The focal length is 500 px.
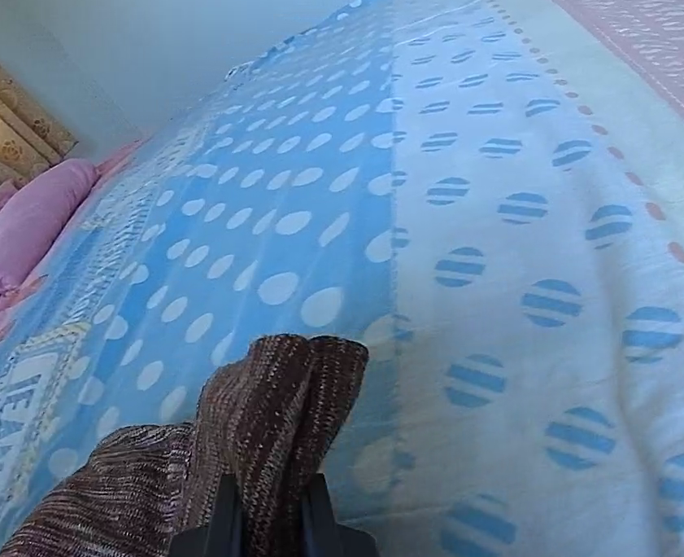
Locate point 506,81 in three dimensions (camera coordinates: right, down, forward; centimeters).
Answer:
(14.8, -17.6, 40.3)

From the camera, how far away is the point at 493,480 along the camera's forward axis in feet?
0.58

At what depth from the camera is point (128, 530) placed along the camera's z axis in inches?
4.05

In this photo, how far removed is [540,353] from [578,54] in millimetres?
317

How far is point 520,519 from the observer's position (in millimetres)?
160

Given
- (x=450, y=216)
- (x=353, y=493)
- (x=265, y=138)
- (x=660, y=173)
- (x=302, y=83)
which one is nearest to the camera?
(x=353, y=493)

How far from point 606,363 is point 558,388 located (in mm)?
24

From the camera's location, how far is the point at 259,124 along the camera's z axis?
2.241 ft

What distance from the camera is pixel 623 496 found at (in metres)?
0.14

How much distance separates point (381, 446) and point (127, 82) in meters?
2.33

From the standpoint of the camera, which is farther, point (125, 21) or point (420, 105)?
point (125, 21)

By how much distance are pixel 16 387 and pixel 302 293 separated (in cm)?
43.5

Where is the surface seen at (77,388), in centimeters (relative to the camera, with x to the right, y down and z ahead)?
(-25.3, 10.0, 42.4)

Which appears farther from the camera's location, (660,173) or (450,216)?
(450,216)

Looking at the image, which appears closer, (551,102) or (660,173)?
(660,173)

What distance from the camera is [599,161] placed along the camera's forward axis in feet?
0.90

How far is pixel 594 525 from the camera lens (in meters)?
0.14

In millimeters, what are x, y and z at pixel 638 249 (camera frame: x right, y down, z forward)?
(146, -20, 215)

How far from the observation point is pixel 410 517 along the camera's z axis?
0.18 metres

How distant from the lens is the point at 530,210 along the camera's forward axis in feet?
0.90

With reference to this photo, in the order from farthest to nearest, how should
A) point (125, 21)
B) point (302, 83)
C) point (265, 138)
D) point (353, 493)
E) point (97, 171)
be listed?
point (125, 21)
point (97, 171)
point (302, 83)
point (265, 138)
point (353, 493)

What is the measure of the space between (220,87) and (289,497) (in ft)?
4.01

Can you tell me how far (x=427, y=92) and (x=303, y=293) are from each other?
0.26 meters
